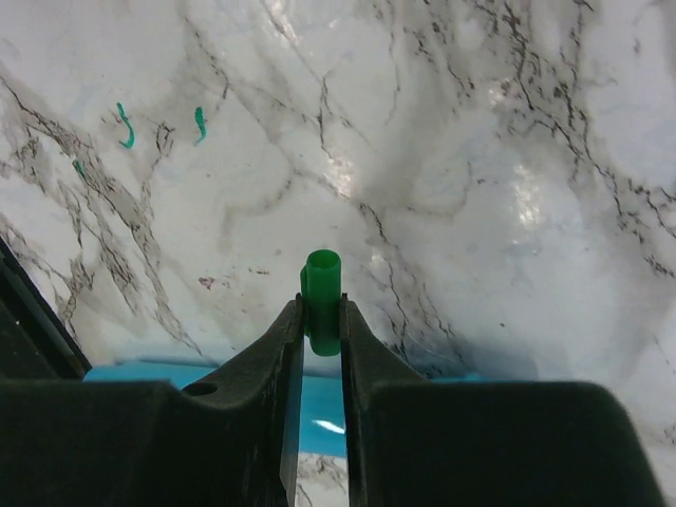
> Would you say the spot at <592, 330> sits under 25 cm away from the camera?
Yep.
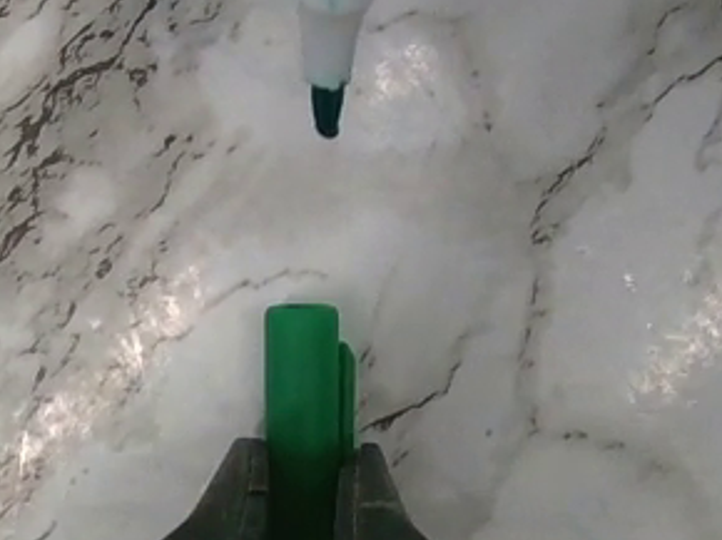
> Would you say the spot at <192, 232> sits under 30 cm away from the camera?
Yep.
